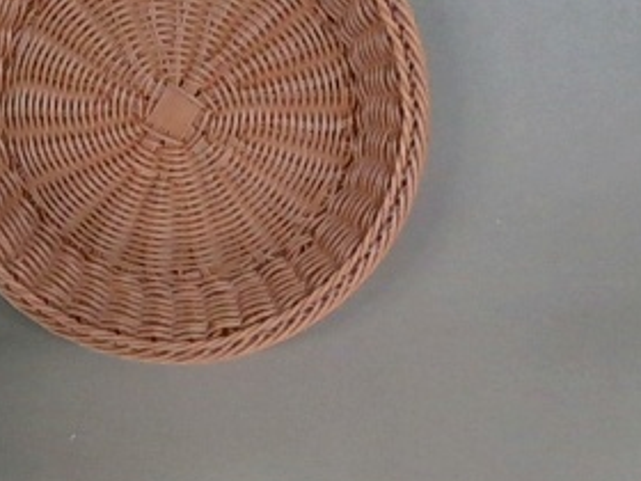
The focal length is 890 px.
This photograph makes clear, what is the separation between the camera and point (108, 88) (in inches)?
20.98

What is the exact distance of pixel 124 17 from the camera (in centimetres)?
52.4

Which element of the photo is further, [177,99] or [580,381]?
[580,381]

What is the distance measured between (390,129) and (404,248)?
94 mm

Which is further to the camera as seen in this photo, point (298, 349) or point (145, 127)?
point (298, 349)

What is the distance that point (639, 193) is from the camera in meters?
0.584

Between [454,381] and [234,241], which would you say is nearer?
[234,241]

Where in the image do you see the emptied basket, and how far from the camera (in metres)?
[170,104], 0.538 metres

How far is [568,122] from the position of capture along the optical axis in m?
0.570

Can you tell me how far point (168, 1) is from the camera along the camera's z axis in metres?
0.523

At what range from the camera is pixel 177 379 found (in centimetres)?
59.4

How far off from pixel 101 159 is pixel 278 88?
0.386 feet

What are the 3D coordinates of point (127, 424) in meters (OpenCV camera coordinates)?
(-0.133, 0.126, 0.600)

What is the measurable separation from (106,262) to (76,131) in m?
0.085

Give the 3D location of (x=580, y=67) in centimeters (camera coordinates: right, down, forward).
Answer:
(15.7, -10.6, 56.2)

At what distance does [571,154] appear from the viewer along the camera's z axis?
1.886ft

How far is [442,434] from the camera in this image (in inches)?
24.26

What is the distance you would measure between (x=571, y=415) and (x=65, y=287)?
34.6 cm
